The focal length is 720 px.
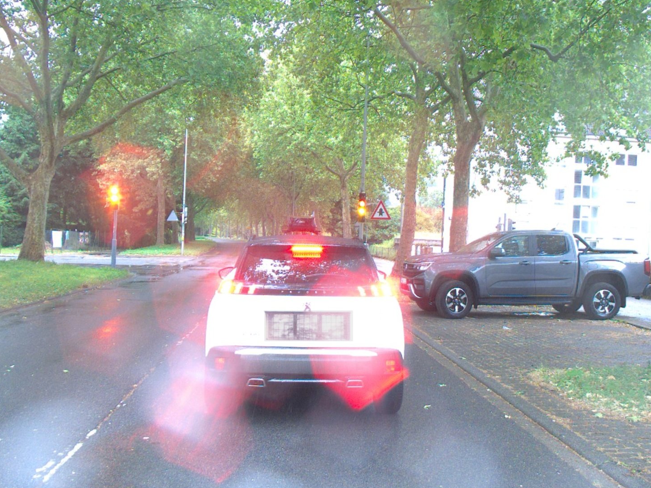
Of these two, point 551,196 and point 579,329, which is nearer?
point 579,329

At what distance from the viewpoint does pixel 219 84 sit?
96.8 ft

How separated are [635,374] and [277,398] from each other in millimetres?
4410

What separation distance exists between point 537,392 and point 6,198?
55.3 metres

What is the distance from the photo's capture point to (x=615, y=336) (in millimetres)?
12491

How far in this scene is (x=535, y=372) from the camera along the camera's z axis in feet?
27.6

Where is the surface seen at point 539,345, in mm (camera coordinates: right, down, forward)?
(3258, 1477, 11089)

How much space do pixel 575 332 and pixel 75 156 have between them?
49912 mm

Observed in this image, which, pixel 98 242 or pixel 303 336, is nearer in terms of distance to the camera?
pixel 303 336

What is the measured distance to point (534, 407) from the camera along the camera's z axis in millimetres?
6818

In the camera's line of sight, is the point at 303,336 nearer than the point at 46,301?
Yes

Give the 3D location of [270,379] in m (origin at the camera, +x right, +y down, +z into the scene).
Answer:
(-0.45, 1.05, 5.89)

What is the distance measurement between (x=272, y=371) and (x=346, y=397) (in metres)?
0.63

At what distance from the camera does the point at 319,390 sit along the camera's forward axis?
5.89 metres

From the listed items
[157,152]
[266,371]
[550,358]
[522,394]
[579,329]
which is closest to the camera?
[266,371]

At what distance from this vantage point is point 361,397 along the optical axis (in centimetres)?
594

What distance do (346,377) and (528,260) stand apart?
33.2 ft

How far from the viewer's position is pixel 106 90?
35.6 meters

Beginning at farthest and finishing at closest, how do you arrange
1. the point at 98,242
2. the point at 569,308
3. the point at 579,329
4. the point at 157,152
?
1. the point at 98,242
2. the point at 157,152
3. the point at 569,308
4. the point at 579,329

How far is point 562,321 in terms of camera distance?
14.9 metres

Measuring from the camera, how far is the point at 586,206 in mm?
57642

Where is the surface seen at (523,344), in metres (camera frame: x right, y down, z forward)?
(3.10, 1.50, 11.37)

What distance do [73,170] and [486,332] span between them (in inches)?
2263
